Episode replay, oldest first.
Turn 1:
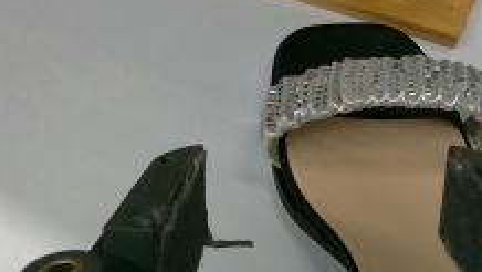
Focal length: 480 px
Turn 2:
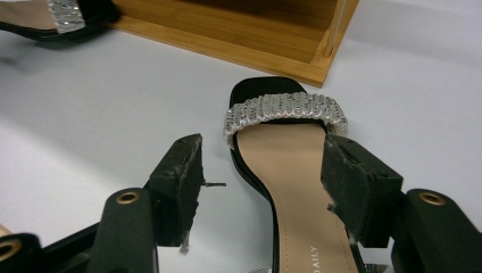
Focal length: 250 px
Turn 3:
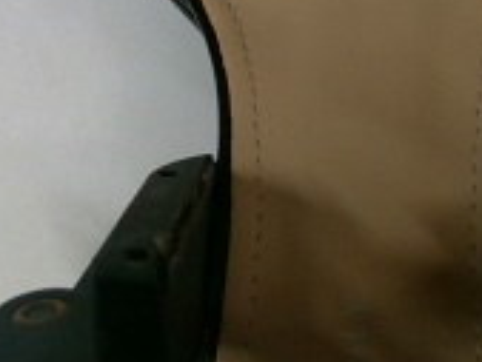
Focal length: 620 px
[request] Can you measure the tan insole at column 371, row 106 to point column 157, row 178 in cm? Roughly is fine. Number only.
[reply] 3
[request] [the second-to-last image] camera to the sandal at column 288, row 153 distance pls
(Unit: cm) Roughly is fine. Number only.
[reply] 20
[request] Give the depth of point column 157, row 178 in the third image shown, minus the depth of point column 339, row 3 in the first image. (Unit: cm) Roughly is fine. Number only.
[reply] -17
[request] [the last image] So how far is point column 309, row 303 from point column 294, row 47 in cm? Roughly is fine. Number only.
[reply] 4
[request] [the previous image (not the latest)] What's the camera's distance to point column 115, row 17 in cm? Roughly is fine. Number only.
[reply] 34
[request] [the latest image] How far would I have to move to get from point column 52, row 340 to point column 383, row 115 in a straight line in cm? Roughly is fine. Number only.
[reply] 5
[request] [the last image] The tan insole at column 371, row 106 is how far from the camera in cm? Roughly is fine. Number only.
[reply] 9
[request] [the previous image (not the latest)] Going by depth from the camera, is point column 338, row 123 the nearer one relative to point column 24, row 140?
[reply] yes
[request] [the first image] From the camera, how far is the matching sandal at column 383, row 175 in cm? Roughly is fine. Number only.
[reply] 20
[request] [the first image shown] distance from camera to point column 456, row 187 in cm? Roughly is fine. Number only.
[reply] 9
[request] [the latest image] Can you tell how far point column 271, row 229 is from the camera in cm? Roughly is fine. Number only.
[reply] 9
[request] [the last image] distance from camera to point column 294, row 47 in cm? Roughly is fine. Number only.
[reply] 9
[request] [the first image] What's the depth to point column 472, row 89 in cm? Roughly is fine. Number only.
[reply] 17
